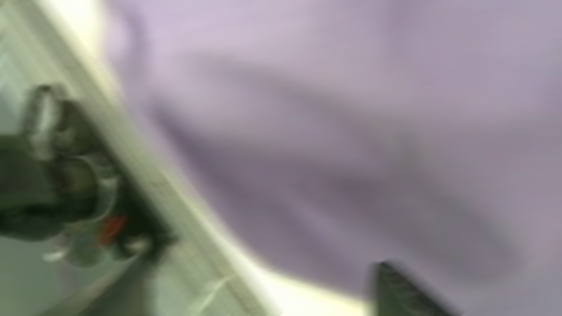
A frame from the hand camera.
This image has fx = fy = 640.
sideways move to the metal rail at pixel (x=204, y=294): Left by 2.7 inches
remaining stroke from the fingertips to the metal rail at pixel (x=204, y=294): 8.7 inches
